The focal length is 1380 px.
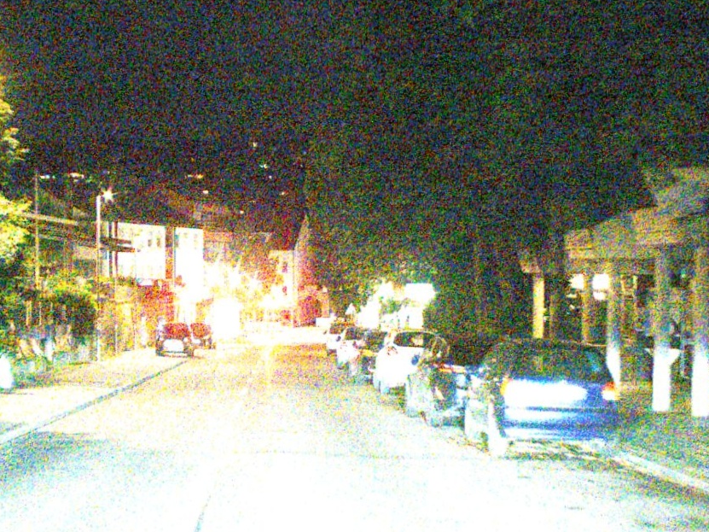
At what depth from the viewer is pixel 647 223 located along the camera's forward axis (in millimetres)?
24031

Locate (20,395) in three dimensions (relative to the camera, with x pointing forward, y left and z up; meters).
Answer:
(27.46, 6.74, -2.48)

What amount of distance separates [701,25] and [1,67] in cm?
1282

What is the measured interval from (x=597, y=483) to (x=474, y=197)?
22.3 m

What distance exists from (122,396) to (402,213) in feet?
37.0

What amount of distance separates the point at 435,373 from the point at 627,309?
42.6 feet

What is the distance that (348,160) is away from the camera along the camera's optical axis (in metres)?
36.5

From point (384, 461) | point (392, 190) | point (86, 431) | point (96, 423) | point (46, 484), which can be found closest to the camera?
point (46, 484)

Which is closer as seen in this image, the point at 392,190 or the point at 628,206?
the point at 628,206

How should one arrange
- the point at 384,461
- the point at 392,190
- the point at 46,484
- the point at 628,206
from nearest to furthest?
the point at 46,484, the point at 384,461, the point at 628,206, the point at 392,190

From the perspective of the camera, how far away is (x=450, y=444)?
17927 mm

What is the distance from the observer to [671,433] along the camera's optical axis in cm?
1875

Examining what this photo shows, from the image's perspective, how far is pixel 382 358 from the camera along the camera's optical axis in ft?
109

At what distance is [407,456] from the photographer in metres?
16.2

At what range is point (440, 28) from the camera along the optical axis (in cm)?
2639

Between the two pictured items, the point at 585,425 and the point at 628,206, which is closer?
the point at 585,425

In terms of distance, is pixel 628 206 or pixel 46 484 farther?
pixel 628 206

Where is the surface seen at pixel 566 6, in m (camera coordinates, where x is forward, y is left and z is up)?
(16.96, -2.56, 3.00)

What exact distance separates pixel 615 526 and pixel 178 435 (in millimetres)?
9255

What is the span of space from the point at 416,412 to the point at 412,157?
12744 mm

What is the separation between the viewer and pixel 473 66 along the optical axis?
26.3m

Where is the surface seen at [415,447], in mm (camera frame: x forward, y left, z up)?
(17210, -758, -2171)

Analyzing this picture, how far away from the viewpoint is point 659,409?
22.7m
